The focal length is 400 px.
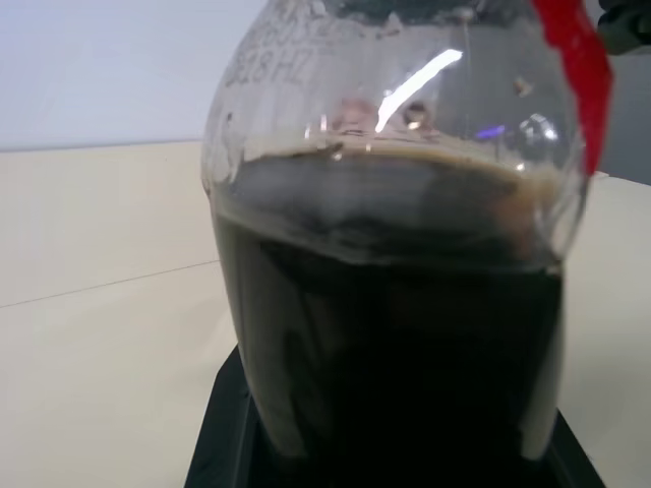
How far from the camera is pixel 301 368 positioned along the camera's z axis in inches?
3.68

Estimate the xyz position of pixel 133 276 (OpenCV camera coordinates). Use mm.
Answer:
(-129, 21, 270)

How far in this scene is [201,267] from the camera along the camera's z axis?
28.7cm

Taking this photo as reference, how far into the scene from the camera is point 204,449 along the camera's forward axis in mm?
75

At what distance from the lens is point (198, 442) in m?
0.078

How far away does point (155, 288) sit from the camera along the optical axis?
0.260 metres

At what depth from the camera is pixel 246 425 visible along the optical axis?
6.1 centimetres

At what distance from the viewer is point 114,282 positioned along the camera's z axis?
0.262 metres

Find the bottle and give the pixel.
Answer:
(397, 234)

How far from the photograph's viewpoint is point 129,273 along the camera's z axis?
272mm

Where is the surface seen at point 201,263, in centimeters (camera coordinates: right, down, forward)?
(-8.9, 1.4, 29.2)
